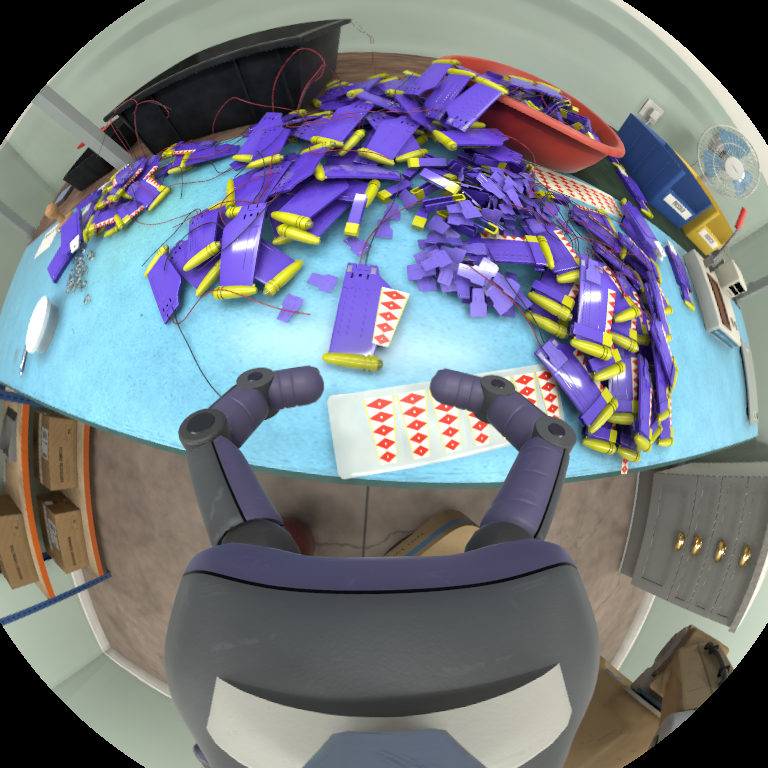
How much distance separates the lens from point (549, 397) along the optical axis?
0.190 metres

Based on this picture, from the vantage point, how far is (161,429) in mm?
170

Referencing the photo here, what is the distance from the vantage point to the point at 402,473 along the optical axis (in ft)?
0.579

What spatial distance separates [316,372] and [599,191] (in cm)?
48.9

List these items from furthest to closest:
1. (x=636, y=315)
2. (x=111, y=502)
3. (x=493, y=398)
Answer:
(x=111, y=502) → (x=636, y=315) → (x=493, y=398)

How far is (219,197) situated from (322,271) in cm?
17.7

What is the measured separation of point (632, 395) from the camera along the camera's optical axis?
0.558 ft

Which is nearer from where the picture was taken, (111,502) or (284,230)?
(284,230)

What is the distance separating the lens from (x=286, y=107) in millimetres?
218

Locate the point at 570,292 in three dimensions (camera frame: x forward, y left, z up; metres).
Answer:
(0.182, -0.156, 0.077)

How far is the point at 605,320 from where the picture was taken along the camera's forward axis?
165 mm

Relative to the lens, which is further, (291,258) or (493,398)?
(291,258)

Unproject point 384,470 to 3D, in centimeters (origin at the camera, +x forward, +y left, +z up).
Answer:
(17.5, 0.0, -5.8)

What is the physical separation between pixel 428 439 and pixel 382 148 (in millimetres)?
281

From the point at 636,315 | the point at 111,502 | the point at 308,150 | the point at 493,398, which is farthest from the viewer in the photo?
the point at 111,502

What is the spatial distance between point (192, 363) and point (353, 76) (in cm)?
60.6

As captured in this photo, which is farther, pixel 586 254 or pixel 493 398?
pixel 586 254

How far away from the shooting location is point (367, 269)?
195 mm

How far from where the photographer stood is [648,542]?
69.7cm

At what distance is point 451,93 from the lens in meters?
0.169

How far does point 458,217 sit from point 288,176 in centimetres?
15.7

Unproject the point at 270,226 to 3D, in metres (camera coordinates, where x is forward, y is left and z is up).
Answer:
(0.205, 0.103, 0.143)

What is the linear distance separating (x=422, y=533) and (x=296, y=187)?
933mm
